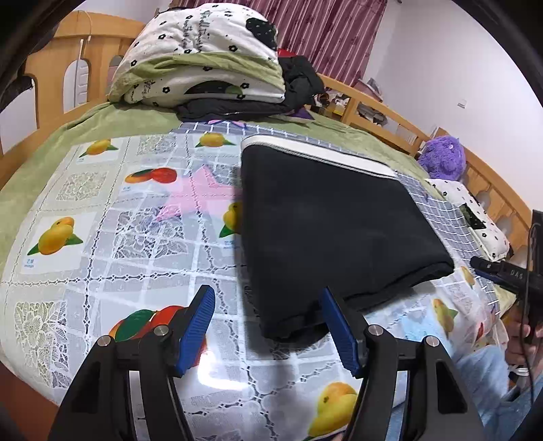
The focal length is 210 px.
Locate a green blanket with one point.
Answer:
[41,163]

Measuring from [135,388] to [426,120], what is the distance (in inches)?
88.88

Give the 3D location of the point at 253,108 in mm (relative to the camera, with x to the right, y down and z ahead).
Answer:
(-46, -408, 577)

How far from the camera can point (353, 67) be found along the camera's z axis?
1779 mm

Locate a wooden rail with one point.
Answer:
(384, 112)

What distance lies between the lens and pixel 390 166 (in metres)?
0.77

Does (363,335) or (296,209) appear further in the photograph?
(296,209)

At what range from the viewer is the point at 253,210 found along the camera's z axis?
20.9cm

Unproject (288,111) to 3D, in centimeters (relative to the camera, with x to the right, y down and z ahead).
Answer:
(7.6, -45.3, 66.4)

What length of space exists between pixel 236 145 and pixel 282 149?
157 mm

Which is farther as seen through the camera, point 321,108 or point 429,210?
point 321,108

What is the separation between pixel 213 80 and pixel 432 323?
0.76 metres

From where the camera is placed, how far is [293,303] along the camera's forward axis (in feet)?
0.46

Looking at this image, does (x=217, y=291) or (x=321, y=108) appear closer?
(x=217, y=291)

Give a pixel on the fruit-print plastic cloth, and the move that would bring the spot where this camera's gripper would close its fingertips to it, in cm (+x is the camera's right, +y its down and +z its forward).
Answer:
(102,237), offset (-17.5, -3.3, 4.0)

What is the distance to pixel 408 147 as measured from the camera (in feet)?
3.91

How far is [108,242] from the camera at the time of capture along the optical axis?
0.559 ft

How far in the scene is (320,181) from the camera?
0.27 meters

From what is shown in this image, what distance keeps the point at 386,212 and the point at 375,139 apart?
43.07 inches

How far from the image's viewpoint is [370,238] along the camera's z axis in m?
0.22

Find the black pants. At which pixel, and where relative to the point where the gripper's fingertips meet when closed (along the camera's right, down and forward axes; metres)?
[333,231], offset (0.068, -0.040, 0.080)
